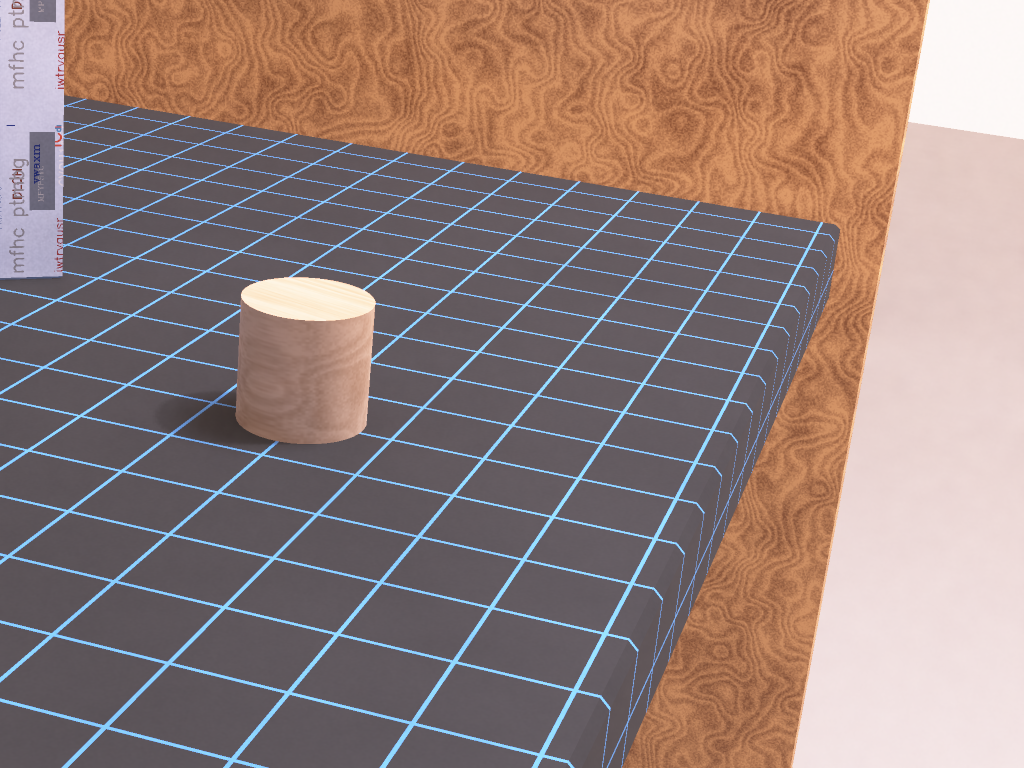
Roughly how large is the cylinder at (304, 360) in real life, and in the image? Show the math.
True size ≈ 3.0 cm
Opposite edges: (238, 356), (370, 365)
Apparent size = √((370 − 238)² + (365 − 356)²) = 132 px
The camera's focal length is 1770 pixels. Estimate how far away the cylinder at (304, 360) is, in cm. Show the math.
Distance from the camera = focal length × true size ÷ apparent size = 1770 × 3.0 ÷ 132 = 40.2 cm
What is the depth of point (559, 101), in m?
0.790
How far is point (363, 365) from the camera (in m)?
0.406
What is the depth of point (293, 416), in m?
0.401
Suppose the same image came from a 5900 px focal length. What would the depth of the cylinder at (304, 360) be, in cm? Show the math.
Distance from the camera = focal length × true size ÷ apparent size = 5900 × 3.0 ÷ 132 = 134.1 cm
